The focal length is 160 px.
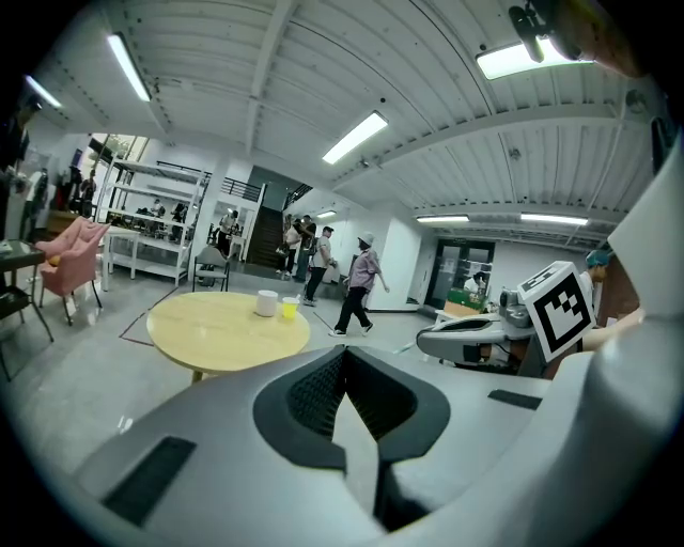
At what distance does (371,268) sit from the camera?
2252 millimetres

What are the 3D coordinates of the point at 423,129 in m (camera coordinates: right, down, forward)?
(1.058, -1.880, 1.597)

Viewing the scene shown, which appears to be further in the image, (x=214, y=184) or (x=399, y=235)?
(x=399, y=235)

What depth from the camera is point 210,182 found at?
7.963ft

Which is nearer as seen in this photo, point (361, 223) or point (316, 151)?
point (316, 151)

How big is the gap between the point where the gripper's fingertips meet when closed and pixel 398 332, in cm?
333.3

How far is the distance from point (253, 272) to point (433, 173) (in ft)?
14.667

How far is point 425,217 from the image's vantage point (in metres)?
3.475

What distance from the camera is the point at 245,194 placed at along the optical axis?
7441 millimetres

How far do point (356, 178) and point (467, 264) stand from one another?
4273 millimetres

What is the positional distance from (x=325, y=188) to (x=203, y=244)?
119.49 inches

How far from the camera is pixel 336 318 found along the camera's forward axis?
9.912 ft

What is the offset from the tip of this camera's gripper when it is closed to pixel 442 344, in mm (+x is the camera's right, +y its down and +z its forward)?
(107, 32, 51)

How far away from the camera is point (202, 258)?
1.958m

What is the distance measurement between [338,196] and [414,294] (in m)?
3.982

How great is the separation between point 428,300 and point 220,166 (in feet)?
22.637

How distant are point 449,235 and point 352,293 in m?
4.396

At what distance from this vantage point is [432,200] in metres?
3.408

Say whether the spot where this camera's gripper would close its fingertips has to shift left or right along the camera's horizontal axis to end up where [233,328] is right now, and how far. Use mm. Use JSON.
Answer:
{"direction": "left", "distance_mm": 382}

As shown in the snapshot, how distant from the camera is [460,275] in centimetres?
455.0

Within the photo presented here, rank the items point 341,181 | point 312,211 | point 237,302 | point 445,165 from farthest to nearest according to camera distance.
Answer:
point 312,211 > point 341,181 > point 445,165 > point 237,302

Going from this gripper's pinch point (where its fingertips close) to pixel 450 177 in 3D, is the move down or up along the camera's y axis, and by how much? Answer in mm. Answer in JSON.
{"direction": "up", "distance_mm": 1755}

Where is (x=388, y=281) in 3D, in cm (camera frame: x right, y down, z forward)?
(118.4, 26.9, 418.1)

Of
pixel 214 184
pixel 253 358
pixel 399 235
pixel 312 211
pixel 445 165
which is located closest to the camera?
pixel 253 358

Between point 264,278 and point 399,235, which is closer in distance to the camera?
point 264,278

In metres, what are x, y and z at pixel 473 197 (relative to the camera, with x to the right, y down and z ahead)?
(2.686, -1.538, 2.628)

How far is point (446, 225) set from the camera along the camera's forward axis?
4.315 metres
